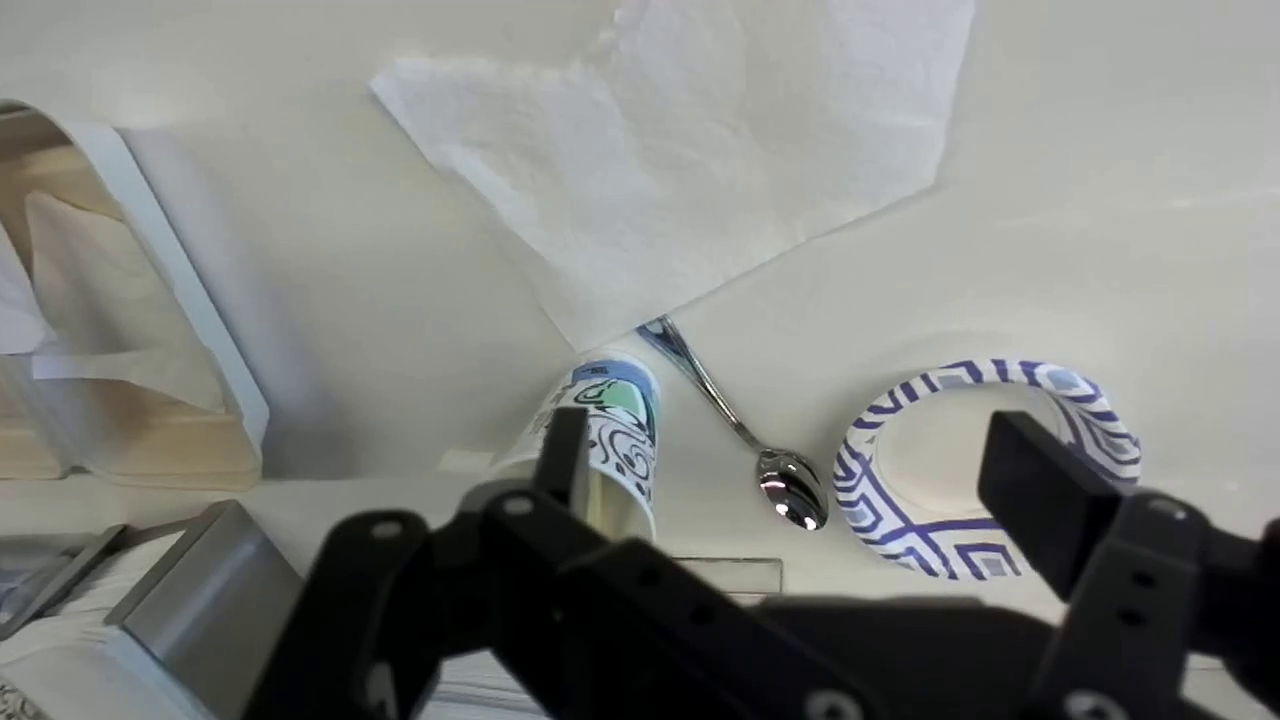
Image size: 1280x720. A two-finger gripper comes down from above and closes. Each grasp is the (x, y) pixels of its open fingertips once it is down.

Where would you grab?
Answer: [[818, 479], [897, 461]]

